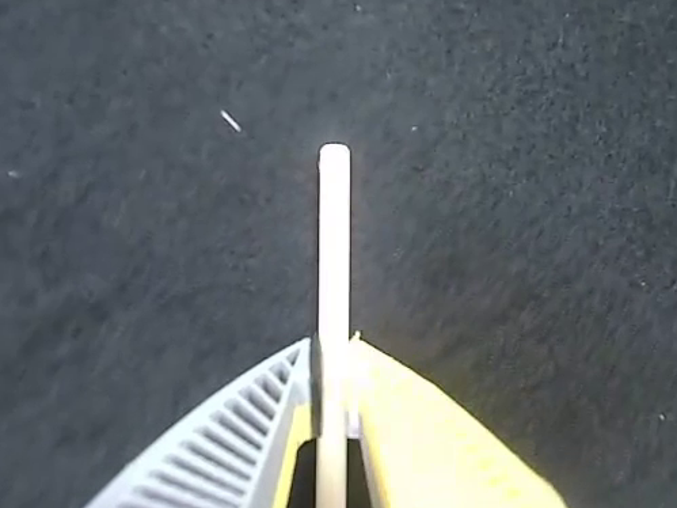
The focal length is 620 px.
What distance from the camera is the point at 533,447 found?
0.122 metres

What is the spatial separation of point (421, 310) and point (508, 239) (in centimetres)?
2.2

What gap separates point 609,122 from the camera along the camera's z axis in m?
0.126

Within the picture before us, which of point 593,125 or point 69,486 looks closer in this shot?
point 69,486

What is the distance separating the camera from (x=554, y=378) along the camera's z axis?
12.3cm

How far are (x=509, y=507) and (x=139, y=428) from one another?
6.1 cm

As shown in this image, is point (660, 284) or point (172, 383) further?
point (660, 284)

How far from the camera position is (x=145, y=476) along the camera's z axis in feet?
0.301

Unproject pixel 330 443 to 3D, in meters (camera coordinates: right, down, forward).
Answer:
(-0.002, 0.037, 0.121)

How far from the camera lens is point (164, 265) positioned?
0.345ft

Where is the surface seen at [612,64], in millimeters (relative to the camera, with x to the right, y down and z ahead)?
(56, -39, 126)

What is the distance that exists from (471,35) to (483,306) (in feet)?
0.170

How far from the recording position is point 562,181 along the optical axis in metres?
0.123

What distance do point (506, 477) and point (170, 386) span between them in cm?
5.7

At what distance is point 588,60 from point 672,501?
94 millimetres

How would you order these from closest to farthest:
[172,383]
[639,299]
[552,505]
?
[552,505] < [172,383] < [639,299]

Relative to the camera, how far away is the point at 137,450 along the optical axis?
0.104 metres

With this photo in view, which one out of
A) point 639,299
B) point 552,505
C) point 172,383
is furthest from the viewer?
point 639,299

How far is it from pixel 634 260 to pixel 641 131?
27 mm

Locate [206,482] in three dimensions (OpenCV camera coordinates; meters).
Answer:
(-0.019, 0.034, 0.091)

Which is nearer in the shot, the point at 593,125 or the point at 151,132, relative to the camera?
the point at 151,132

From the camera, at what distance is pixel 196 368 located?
0.349 ft

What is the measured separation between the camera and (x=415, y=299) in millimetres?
114
